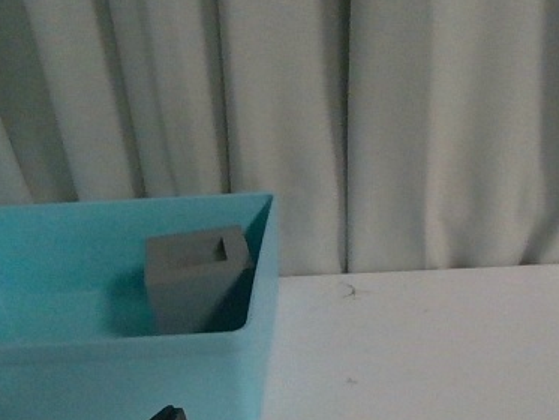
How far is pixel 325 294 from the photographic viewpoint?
614 mm

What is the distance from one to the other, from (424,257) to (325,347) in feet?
0.55

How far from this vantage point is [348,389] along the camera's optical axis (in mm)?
484

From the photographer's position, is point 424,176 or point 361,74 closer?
point 361,74

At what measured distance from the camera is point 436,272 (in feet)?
2.08

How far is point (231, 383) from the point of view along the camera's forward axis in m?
0.42

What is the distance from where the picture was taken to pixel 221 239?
57.1 cm

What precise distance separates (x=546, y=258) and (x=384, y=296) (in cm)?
19.2

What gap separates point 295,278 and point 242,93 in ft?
0.68

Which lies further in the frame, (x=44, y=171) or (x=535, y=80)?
(x=44, y=171)

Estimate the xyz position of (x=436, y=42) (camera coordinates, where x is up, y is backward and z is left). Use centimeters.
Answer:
(14.1, -50.9, -13.3)

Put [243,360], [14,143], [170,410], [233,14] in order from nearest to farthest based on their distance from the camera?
1. [170,410]
2. [243,360]
3. [233,14]
4. [14,143]

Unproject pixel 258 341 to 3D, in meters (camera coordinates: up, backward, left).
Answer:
(-0.096, -0.436, 0.015)

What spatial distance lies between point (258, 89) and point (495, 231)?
28.4 centimetres

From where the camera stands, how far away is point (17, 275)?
658 mm

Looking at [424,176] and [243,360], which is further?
[424,176]

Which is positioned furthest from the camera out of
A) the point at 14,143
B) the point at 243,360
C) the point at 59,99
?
the point at 14,143

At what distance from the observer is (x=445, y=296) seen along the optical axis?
59.4 cm

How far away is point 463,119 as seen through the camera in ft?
1.83

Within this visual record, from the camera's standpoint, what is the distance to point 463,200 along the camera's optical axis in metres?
0.60

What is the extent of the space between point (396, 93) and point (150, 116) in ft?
0.74

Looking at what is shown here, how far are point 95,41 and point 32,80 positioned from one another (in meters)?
0.08

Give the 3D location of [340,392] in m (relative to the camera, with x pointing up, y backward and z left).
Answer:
(-0.151, -0.481, -0.051)
